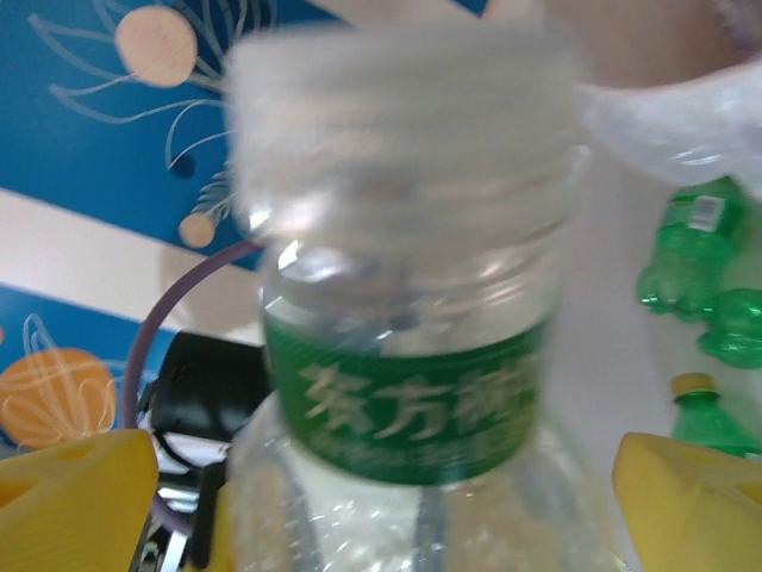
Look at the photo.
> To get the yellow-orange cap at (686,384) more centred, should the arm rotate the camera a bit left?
no
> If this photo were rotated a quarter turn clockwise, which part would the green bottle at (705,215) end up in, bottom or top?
bottom
